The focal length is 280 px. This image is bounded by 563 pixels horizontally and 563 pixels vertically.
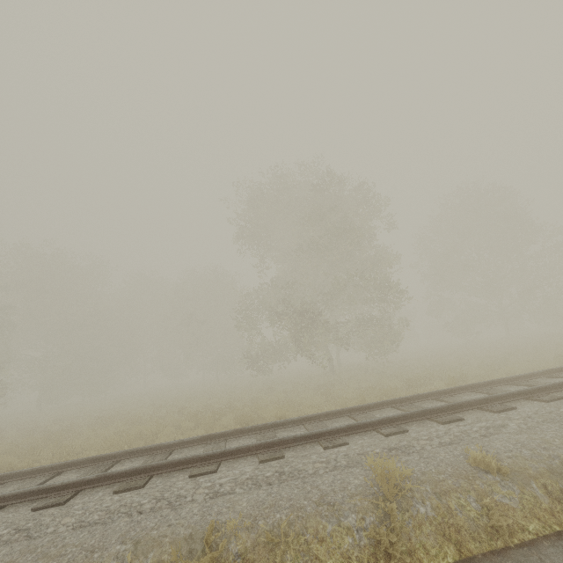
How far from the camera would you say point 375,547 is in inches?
130

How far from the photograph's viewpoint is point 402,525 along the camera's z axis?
136 inches

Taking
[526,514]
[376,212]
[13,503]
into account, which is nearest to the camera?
[526,514]

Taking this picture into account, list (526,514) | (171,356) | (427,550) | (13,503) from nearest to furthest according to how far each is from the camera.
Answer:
(427,550), (526,514), (13,503), (171,356)

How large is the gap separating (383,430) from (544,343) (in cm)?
2021

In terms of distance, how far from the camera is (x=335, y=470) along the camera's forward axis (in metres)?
4.66

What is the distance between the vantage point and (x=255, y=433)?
6.91 metres

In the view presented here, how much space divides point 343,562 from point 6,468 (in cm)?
1031

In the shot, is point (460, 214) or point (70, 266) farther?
point (70, 266)

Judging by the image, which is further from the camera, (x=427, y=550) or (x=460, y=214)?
(x=460, y=214)

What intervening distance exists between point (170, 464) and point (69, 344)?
32822mm

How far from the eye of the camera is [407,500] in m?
3.71

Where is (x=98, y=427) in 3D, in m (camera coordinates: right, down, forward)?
(-8.68, 6.97, 13.39)

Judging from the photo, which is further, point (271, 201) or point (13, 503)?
point (271, 201)

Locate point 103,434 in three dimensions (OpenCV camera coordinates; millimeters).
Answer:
(-7233, 6197, 11430)

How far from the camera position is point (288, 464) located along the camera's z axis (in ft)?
15.9

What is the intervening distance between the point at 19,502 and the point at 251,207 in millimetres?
20601

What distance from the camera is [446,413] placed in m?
6.07

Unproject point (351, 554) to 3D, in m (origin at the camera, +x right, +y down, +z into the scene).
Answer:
(0.81, 3.16, 3.26)

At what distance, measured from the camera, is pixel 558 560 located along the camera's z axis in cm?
304
